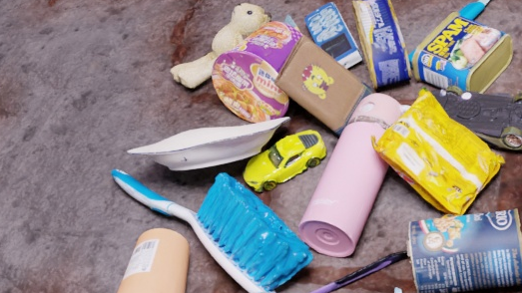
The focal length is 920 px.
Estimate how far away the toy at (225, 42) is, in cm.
124.6
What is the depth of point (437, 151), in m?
0.980
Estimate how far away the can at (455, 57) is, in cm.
113.6
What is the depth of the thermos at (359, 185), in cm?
102.5
